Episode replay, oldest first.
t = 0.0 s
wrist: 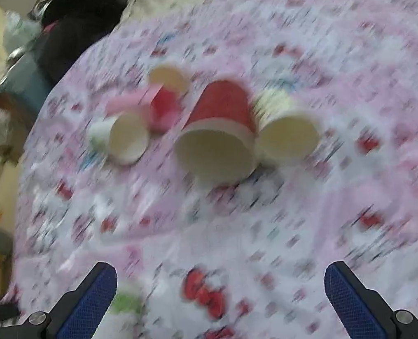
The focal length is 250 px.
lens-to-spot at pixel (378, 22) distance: 0.336 metres
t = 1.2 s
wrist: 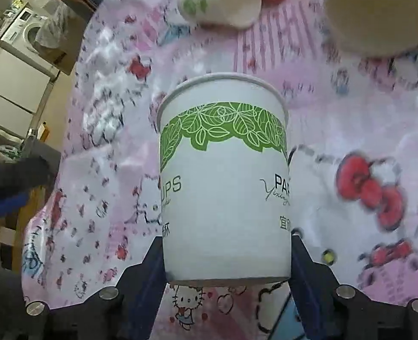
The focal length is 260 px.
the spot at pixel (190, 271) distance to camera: 0.093 metres
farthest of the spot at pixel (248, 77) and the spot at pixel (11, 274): the spot at pixel (11, 274)
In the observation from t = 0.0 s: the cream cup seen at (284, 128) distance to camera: 0.236 metres
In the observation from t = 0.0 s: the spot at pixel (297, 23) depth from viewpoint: 0.407 metres
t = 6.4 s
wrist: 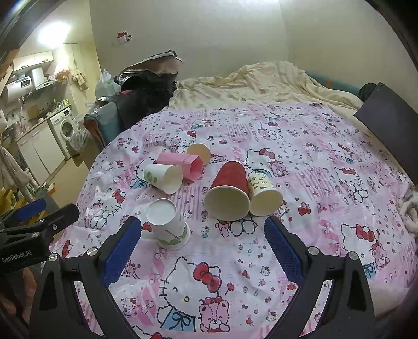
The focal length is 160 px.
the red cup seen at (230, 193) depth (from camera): 0.273 metres
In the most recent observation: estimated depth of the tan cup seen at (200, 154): 0.438 metres
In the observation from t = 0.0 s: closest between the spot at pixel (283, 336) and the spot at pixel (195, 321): the spot at pixel (283, 336)
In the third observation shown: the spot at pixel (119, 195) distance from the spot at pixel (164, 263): 0.233 metres
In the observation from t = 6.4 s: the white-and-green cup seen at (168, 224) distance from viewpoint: 0.231 metres
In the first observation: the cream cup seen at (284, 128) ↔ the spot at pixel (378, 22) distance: 0.357 metres
